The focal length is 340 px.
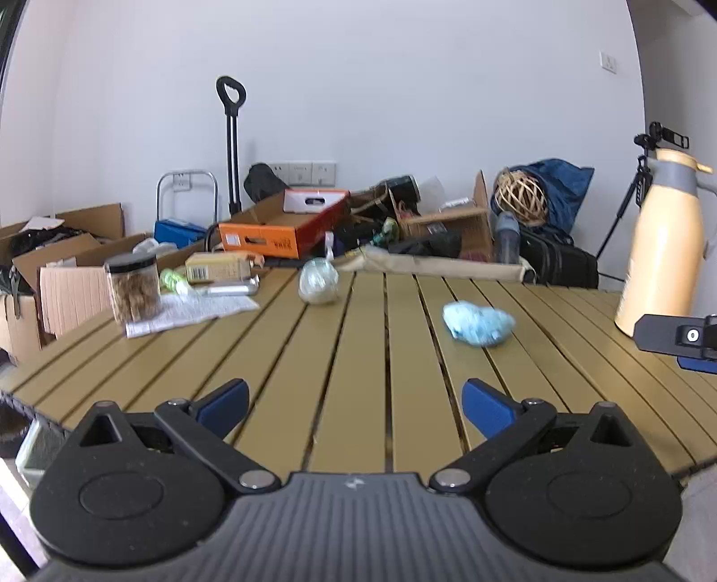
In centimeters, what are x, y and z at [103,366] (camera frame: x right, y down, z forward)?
(-29.9, 8.0, 30.5)

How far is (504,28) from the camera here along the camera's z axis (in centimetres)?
90.4

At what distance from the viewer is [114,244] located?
1022mm

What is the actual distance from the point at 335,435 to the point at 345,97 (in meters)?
1.168

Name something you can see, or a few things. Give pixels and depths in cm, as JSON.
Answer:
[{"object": "white sheet", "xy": [193, 311], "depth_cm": 46.8}, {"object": "jar", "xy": [133, 288], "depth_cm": 40.9}, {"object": "small yellowish carton", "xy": [218, 267], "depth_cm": 59.4}, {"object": "orange box", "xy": [283, 228], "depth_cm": 71.0}]

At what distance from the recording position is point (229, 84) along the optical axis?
2.701ft

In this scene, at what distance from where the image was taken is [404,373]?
13.38 inches

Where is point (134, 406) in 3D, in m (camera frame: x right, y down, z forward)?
(-0.210, 0.102, 0.253)

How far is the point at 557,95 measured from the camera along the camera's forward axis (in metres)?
0.974

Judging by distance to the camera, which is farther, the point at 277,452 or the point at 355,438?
the point at 355,438

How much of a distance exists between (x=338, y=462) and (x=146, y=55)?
5.579ft

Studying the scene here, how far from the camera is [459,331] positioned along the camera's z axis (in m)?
0.392

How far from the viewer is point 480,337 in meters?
0.380

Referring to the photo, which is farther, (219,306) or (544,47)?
(544,47)

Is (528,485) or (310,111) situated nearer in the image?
(528,485)

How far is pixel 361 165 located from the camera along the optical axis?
3.764 feet

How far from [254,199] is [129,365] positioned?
90.5 centimetres

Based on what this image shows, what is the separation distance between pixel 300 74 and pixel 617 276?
1.532 meters
